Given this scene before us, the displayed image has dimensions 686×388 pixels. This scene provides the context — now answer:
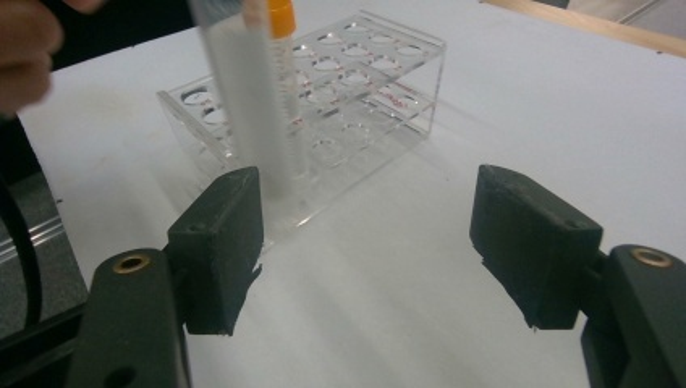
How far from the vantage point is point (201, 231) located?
0.06 m

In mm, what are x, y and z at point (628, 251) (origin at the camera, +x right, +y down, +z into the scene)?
(53, 11, 65)

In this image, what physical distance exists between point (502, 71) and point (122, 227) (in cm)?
33.6

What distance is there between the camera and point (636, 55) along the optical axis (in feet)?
1.10

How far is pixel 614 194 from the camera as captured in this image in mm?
221

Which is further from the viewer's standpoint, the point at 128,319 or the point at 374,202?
the point at 374,202

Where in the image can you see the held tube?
(246, 105)

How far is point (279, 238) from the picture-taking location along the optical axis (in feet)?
0.69

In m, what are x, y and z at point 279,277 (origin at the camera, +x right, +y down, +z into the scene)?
(-0.035, 0.046, 0.193)

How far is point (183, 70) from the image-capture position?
35.5cm

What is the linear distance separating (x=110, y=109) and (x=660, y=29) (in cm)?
254.9

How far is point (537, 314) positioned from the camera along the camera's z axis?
0.244ft

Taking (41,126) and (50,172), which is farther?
(41,126)

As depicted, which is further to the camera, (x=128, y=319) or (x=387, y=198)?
(x=387, y=198)

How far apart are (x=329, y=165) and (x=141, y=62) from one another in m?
0.29

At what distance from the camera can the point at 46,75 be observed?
127mm

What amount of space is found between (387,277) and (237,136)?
0.11 meters

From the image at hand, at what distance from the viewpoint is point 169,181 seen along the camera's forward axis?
24.8cm

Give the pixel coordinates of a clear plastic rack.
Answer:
(369,78)
